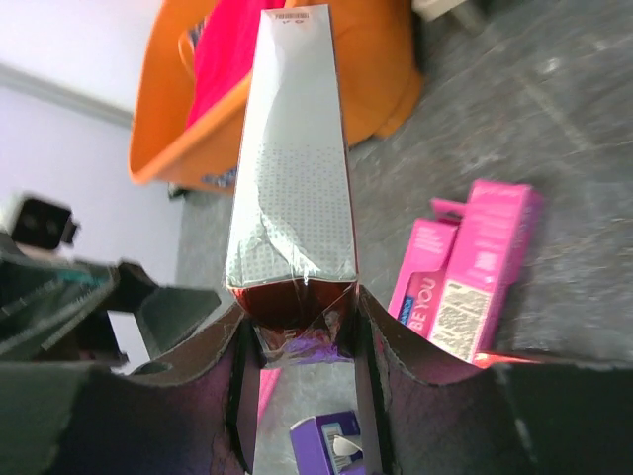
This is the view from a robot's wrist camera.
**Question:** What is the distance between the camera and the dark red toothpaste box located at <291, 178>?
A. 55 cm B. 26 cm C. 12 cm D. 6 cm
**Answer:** C.

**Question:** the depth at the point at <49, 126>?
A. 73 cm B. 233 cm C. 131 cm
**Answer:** A.

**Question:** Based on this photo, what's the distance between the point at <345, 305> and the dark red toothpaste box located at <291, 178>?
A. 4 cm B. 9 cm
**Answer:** A.

